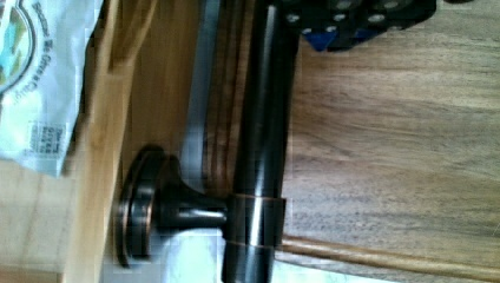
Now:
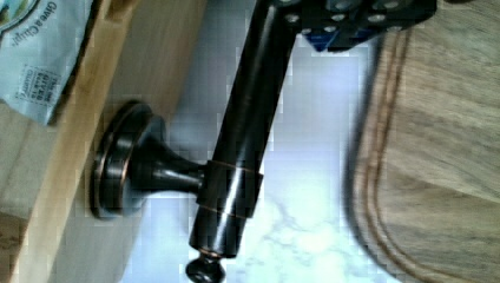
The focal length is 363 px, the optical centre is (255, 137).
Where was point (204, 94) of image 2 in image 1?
hidden
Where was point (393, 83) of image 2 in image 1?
[232, 59]
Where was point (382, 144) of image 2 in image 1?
[229, 121]
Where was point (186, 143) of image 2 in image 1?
hidden
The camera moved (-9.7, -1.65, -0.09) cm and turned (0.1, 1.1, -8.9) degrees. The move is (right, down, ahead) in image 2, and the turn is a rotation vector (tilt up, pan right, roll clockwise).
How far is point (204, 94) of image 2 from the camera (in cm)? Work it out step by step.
In image 1: hidden, so can't triangulate
Estimated depth ≈ 24.4 cm
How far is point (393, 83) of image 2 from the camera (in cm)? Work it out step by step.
In image 1: (232, 59)
Lens distortion: small
With the camera's turn undone = (232, 59) rotated by (-0.1, -1.1, 8.9) degrees = (237, 56)
Disparity in x = 237 - 393 = -156 px
Pixels from centre = 237 - 255 = -18 px
Depth = (focal length × move right - pixels from centre × move ahead) / disparity = (363 × (-9.7) - (-18) × (-0.09)) / (-156) = (-3521.1 - 1.62) / (-156) = -3522.72 / (-156) = 22.6 cm
